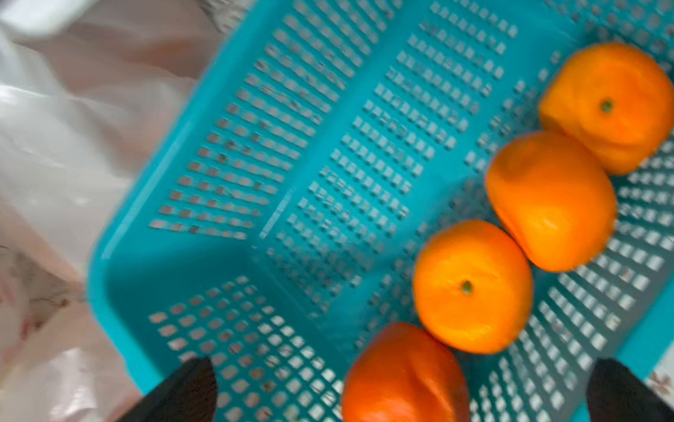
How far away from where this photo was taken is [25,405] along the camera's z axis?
262 mm

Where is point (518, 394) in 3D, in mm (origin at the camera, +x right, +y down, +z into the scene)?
(99, 92, 212)

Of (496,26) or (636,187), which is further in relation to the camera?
(496,26)

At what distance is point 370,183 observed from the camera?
1.011 feet

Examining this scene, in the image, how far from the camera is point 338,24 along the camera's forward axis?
0.26 m

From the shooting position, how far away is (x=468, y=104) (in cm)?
27.2

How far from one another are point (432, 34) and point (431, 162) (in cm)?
9.4

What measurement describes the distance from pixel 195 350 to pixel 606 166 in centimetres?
26.2

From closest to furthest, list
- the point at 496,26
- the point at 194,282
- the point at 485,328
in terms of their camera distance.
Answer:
the point at 485,328
the point at 496,26
the point at 194,282

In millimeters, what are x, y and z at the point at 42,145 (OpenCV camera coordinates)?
(-164, -37, 255)

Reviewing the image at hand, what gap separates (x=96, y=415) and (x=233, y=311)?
0.08m

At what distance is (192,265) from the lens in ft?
1.00

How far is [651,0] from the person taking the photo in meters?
0.18

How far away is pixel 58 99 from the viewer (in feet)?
0.80

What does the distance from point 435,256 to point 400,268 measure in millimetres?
59

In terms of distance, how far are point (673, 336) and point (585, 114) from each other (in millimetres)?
111

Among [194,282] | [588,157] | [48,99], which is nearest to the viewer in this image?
[588,157]

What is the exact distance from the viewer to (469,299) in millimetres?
224

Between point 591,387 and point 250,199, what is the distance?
258 millimetres

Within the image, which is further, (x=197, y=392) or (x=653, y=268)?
(x=653, y=268)

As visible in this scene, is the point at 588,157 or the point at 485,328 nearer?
the point at 588,157

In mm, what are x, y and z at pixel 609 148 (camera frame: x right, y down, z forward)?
(149, -31, 191)

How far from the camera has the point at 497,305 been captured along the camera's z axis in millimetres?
215
